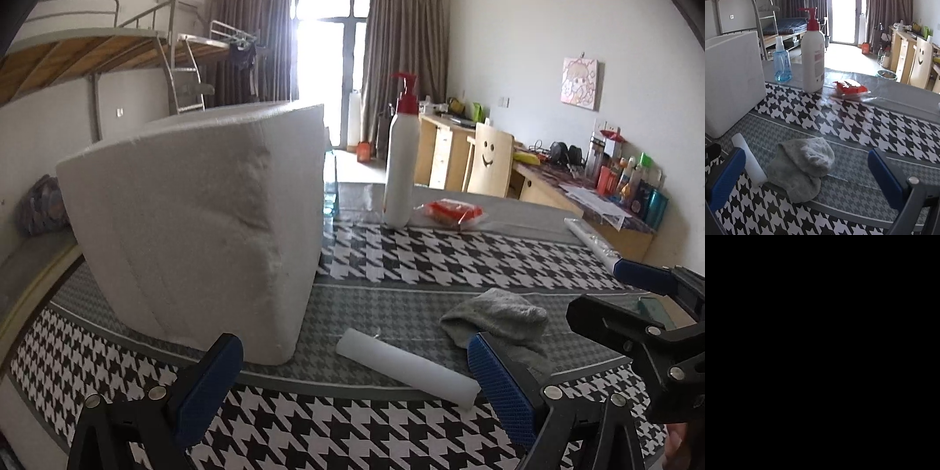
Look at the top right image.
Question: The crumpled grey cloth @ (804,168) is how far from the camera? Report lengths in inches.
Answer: 7.2 inches

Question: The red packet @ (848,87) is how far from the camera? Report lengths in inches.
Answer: 13.0 inches

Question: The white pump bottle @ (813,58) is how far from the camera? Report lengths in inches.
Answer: 12.1 inches

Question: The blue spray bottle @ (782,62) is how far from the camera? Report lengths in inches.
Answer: 15.4 inches

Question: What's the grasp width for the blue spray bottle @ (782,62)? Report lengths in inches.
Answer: 1.8 inches

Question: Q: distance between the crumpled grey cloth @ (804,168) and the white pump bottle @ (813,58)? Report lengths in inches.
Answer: 8.8 inches

